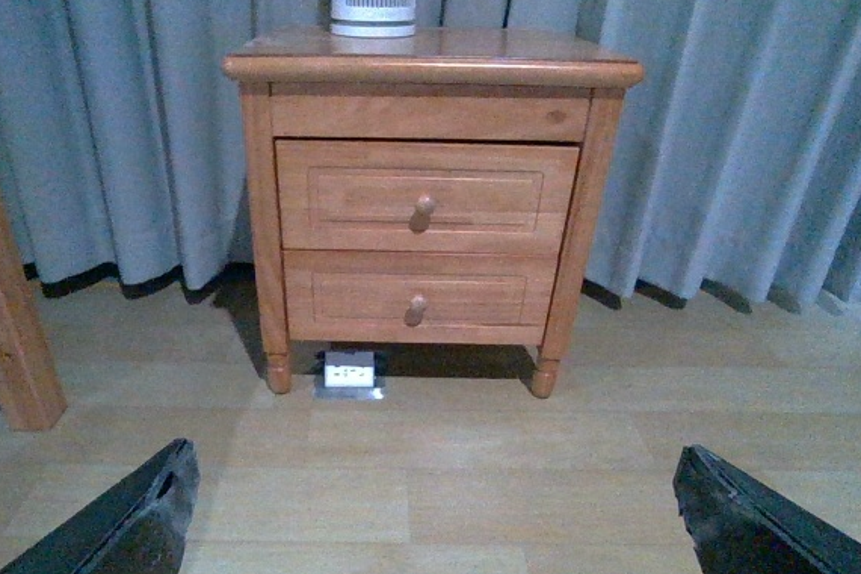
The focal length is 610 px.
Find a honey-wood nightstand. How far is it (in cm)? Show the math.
Location: (429, 168)
Opposite edges: (252, 208), (597, 214)
Size in the image = √((597 - 252)² + (214 - 208)²) = 345 px
Actual size ≈ 43.1 cm
Depth = focal length × actual size / size in the image = 610 × 43.1 / 345 = 76.2 cm
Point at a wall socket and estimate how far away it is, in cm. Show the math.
Location: (348, 369)
Opposite edges: (325, 369), (373, 369)
Size in the image = 373 - 325 = 48 px
Actual size ≈ 7.5 cm
Depth = focal length × actual size / size in the image = 610 × 7.5 / 48 = 95.3 cm
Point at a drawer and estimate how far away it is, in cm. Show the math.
Location: (358, 195)
Opposite edges: (280, 193), (568, 200)
Size in the image = √((568 - 280)² + (200 - 193)²) = 288 px
Actual size ≈ 36.0 cm
Depth = focal length × actual size / size in the image = 610 × 36.0 / 288 = 76.2 cm
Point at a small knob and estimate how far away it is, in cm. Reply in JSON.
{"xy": [419, 304], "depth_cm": 82.2}
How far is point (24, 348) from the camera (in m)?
0.78
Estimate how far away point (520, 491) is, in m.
0.79
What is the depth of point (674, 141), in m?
1.05
